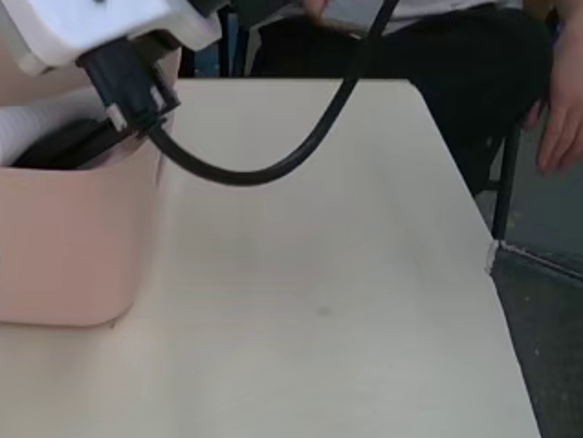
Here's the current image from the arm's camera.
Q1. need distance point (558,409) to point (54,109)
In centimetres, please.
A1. Approx. 29.1 cm

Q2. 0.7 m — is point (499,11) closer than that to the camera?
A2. No

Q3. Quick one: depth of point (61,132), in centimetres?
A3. Approx. 32.8 cm

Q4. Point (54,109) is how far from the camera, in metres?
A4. Approx. 0.332 m

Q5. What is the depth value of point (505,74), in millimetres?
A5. Approx. 959 mm

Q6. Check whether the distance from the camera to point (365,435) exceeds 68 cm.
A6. No

